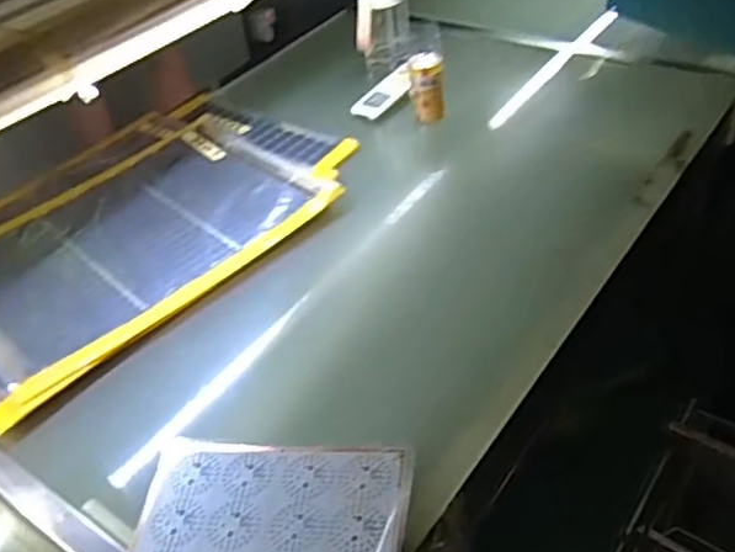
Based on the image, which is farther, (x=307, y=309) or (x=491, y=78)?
(x=491, y=78)

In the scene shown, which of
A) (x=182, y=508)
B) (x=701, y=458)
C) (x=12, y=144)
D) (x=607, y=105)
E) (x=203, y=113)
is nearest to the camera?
(x=182, y=508)

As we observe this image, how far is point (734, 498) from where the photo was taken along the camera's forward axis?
3.258 ft

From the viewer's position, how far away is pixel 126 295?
2.993 ft

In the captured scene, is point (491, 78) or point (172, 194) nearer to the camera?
point (172, 194)

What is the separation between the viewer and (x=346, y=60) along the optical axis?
136.2 cm

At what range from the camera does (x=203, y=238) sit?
39.04 inches

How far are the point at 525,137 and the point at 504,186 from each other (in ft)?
0.42

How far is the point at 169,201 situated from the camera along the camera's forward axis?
106.8cm

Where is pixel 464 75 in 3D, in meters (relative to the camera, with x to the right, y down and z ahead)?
(0.227, -0.466, 1.714)

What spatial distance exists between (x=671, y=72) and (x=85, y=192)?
109.8 centimetres

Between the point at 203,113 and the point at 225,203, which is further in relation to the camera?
the point at 203,113

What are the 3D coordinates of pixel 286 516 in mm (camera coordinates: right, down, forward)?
(-74, 220, 648)

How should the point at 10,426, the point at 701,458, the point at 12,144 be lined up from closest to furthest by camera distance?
1. the point at 10,426
2. the point at 701,458
3. the point at 12,144

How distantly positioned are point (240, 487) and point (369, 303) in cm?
62.1

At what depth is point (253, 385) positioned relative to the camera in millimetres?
1167

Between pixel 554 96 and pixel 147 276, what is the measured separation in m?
1.18

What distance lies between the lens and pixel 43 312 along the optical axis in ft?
2.96

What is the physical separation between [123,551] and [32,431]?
0.705 feet

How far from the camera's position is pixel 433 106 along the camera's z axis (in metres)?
1.18

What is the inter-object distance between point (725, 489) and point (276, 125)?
0.90 metres

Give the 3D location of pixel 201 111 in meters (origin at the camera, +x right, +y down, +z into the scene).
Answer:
(-0.296, -0.292, 1.304)

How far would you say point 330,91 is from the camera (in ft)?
4.52
